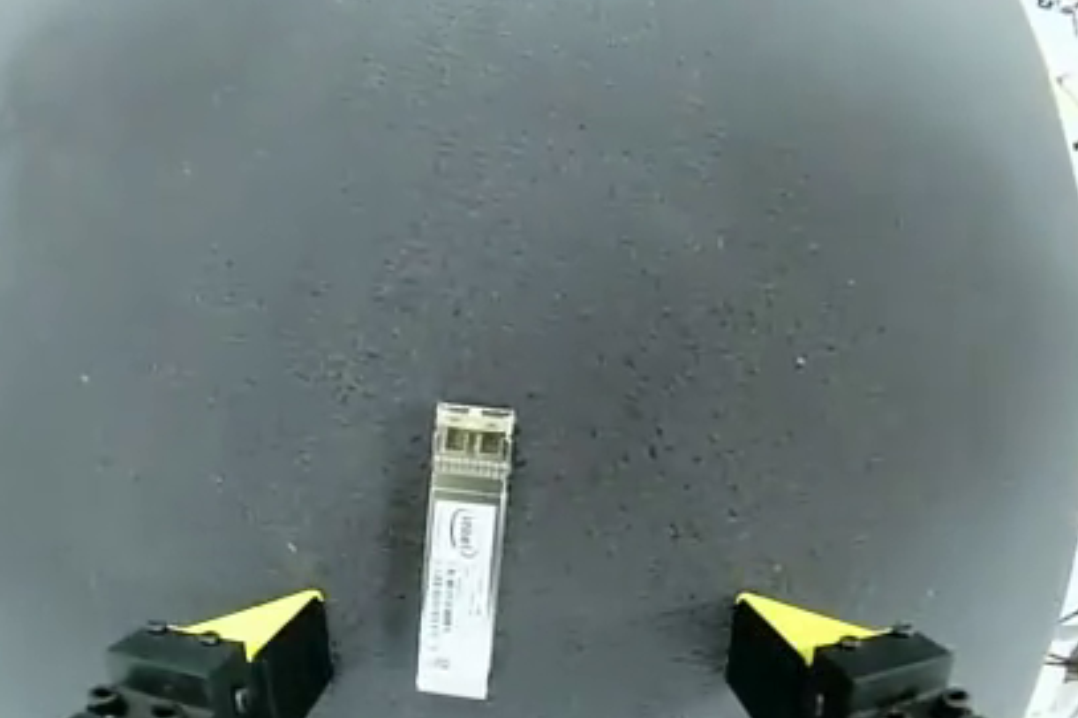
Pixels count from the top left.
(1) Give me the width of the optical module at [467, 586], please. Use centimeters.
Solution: 1.4cm.
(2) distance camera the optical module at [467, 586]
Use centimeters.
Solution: 9.5cm.
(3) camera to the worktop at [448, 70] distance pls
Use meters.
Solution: 0.109m.
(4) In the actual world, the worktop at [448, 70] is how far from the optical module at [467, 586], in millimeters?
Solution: 108mm.
